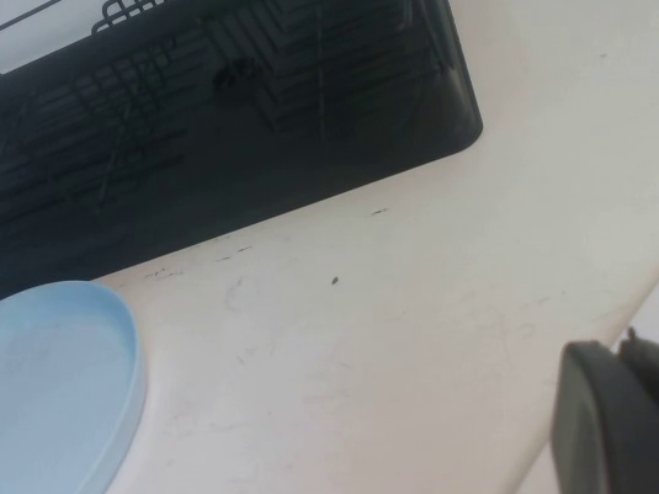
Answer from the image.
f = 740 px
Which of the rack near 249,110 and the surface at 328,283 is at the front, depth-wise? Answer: the surface at 328,283
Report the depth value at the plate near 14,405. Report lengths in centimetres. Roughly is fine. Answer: about 40 centimetres
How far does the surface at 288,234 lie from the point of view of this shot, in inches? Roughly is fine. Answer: about 16 inches
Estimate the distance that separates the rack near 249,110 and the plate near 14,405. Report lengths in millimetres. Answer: about 219 millimetres
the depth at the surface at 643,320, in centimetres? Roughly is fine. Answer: about 27 centimetres
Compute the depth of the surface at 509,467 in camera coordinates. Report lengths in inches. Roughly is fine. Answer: about 10 inches
